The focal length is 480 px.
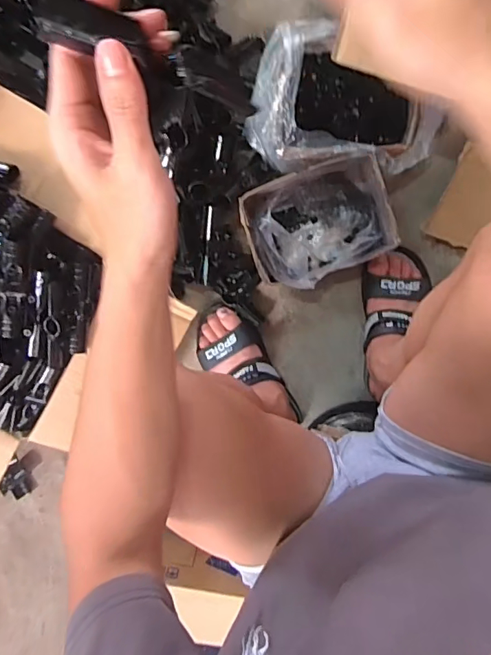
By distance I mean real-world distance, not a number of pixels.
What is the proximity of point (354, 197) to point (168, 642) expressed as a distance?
24.74 inches

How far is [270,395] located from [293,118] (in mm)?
392

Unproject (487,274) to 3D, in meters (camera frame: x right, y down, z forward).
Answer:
(0.194, -0.042, 0.385)

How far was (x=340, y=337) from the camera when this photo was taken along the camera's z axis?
811 millimetres

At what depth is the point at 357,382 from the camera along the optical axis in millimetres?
820

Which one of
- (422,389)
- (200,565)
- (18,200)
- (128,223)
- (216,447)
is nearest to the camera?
(128,223)

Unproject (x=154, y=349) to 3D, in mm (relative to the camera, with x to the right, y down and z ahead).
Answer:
(-63, 15, 330)

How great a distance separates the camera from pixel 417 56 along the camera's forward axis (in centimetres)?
27.3

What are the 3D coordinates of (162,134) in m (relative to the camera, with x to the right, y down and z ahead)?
(-0.109, -0.253, 0.630)

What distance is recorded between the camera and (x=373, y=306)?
0.749 m

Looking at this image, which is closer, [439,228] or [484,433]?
[484,433]

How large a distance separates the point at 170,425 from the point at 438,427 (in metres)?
0.287

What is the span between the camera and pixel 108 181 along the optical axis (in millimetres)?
269

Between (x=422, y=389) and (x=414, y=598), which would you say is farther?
(x=422, y=389)

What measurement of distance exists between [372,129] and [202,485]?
23.72 inches

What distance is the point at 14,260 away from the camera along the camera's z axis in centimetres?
61.3

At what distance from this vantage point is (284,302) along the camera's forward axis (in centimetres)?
80.0

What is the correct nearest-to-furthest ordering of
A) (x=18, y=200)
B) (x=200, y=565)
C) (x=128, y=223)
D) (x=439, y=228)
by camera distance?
1. (x=128, y=223)
2. (x=18, y=200)
3. (x=439, y=228)
4. (x=200, y=565)

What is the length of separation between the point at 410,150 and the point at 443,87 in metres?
0.431

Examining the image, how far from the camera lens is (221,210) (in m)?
0.711

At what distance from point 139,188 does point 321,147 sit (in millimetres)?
467

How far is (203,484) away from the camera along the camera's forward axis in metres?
0.420
